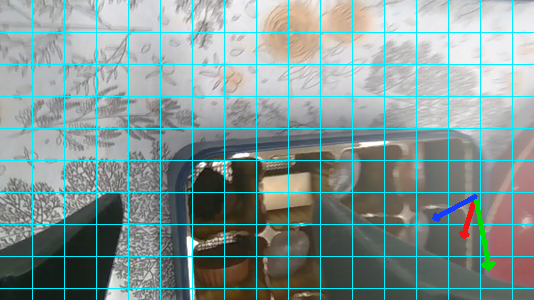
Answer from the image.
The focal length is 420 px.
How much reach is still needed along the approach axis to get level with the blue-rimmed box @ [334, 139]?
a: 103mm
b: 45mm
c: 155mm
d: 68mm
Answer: d
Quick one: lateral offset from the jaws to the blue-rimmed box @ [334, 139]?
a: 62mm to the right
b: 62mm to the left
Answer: a
